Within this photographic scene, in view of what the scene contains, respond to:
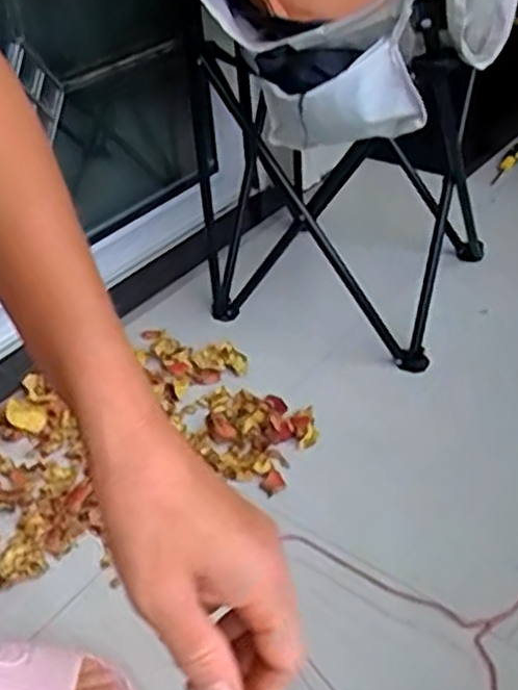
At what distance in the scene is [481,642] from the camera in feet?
2.579

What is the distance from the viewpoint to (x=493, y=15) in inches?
40.99

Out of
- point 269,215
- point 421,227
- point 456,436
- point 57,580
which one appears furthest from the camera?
point 269,215

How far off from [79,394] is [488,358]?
1013 millimetres

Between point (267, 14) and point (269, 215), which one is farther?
point (269, 215)

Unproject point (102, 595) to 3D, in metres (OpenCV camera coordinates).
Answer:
(-0.175, 0.276, 0.859)

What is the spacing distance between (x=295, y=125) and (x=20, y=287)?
568mm

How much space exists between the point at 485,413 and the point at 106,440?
975mm

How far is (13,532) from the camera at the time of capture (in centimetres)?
92.2

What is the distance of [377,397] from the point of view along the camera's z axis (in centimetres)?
128.2

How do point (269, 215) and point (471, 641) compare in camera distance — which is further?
point (269, 215)

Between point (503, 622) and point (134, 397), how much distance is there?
633mm

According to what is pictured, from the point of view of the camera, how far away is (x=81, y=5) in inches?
67.90

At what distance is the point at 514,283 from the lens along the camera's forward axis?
52.41 inches

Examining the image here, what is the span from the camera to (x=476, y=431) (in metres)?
1.193

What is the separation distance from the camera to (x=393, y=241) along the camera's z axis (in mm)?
1468

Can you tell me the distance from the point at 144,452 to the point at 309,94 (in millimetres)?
579

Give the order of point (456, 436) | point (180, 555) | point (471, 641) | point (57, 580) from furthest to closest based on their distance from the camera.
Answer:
point (456, 436), point (57, 580), point (471, 641), point (180, 555)

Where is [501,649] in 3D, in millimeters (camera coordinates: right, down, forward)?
(236, 295, 798)

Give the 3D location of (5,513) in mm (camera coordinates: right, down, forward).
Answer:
(-317, 209, 947)

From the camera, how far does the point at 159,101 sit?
1.638 meters

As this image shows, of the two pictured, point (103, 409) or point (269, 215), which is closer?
point (103, 409)

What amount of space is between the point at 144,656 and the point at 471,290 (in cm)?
79.8
